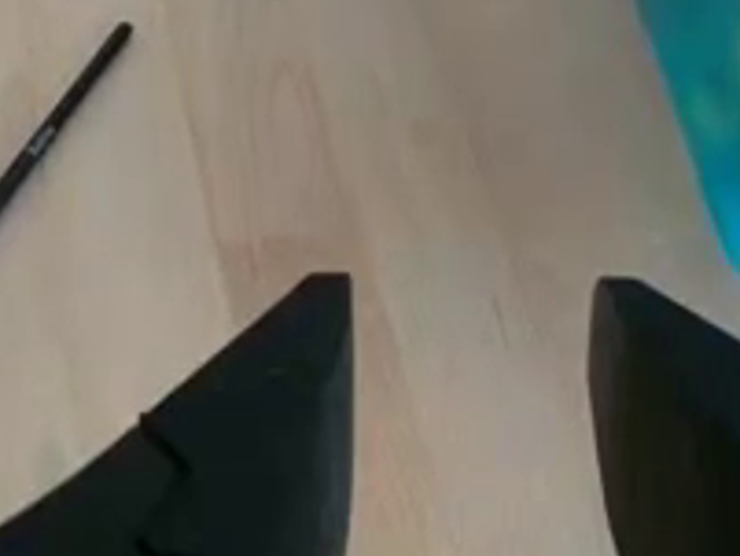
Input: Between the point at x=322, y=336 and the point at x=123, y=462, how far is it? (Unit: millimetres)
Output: They're about 23 mm apart.
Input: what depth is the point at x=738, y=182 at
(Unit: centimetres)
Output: The depth is 40.0 cm.
